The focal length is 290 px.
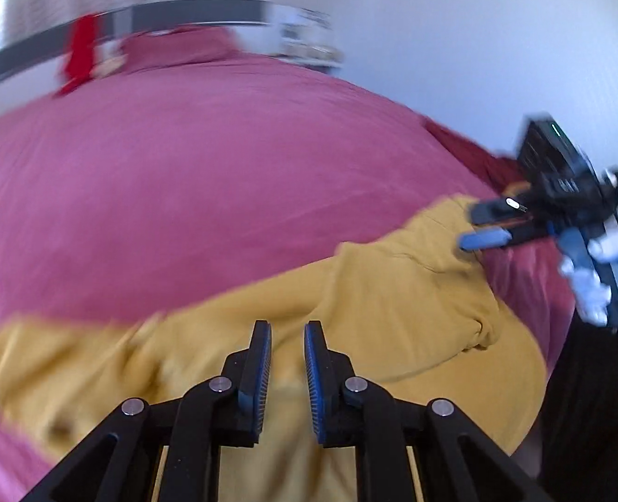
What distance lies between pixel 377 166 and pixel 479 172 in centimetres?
26.3

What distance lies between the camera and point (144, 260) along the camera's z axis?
0.232 meters

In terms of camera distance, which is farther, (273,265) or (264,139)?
(264,139)

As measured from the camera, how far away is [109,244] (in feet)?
0.776

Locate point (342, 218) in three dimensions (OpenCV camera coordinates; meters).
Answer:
(0.038, -0.037, 0.324)

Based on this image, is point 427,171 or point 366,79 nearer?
point 427,171

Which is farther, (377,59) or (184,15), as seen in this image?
(377,59)

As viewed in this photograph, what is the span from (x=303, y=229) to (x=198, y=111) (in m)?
0.414

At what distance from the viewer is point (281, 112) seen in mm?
556

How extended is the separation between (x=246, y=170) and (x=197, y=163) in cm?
7.1

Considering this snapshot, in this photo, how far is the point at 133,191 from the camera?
0.300m

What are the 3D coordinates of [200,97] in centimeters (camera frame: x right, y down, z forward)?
(-25.8, -37.4, 59.8)

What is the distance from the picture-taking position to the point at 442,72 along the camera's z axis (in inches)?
53.46

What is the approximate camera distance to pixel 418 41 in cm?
137.6

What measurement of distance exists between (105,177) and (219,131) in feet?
0.687

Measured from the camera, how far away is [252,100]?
1.984ft

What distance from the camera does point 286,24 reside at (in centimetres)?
155.0

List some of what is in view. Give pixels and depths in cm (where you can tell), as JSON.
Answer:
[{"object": "white wall", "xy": [479, 46]}, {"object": "dark headboard", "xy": [200, 15], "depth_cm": 121.8}, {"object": "mustard-yellow sweatshirt", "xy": [386, 301]}, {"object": "pink pillow", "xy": [182, 46], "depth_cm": 111.8}, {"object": "pink bedspread", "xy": [200, 162], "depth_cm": 36.5}]
